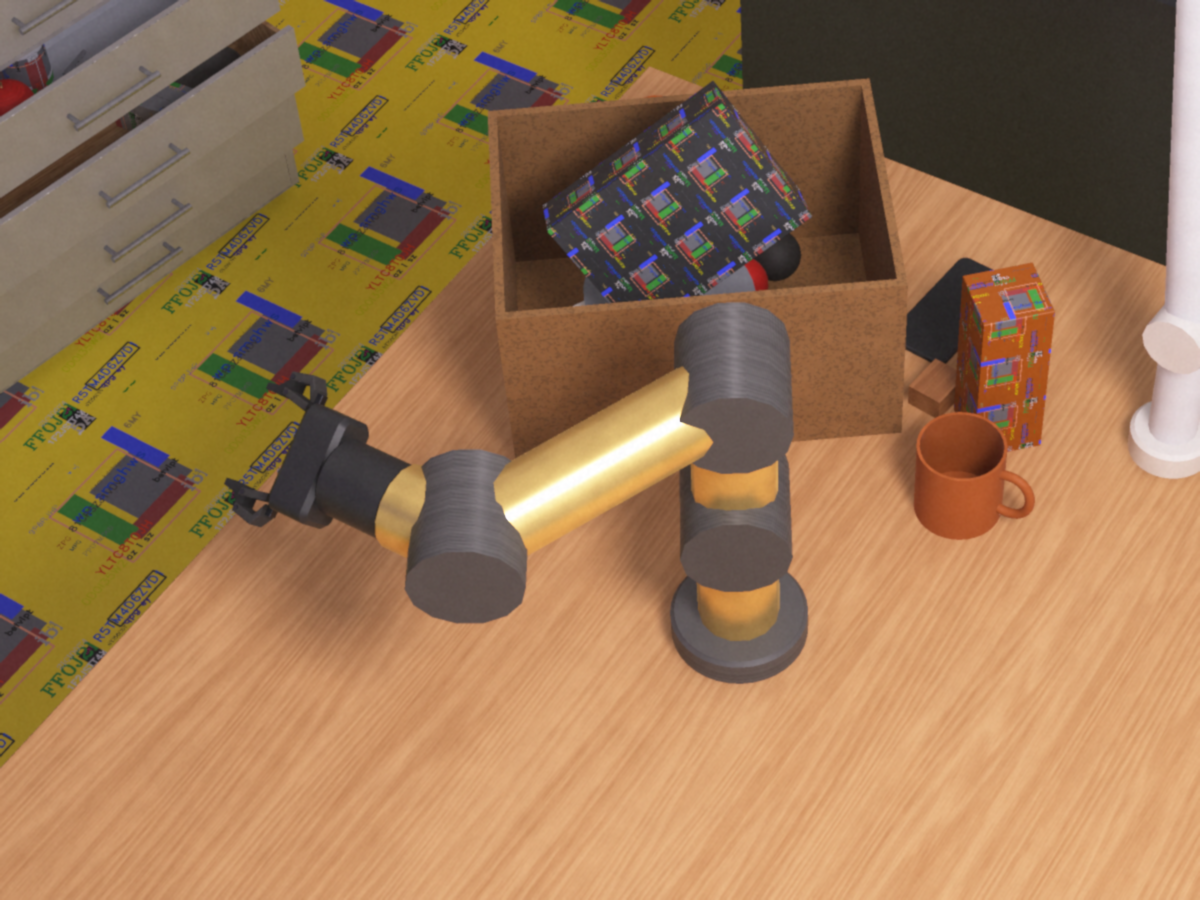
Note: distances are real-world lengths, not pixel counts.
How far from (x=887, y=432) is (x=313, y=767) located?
68.6 centimetres

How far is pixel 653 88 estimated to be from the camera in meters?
2.937

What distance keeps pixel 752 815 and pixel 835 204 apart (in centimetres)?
75.3

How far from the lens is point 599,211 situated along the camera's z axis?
7.974 ft

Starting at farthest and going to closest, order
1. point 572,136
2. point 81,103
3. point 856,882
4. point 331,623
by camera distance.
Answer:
point 81,103
point 572,136
point 331,623
point 856,882

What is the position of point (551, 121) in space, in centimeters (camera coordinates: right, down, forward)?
(-5.1, -34.4, 260.7)

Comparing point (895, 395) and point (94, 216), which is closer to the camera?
point (895, 395)

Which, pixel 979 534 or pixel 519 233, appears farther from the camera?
pixel 519 233

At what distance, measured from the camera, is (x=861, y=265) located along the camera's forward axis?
2725 millimetres

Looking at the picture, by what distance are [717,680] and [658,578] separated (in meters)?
0.140

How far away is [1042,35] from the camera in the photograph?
9.454ft

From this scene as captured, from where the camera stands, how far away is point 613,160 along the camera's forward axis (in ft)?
8.050

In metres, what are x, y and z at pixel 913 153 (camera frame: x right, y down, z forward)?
(0.396, -0.375, 3.144)

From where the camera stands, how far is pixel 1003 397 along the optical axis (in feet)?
8.128

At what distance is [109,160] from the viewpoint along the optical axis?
368.1cm

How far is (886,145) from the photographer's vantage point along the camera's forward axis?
316.2 centimetres

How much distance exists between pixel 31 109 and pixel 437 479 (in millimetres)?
1679
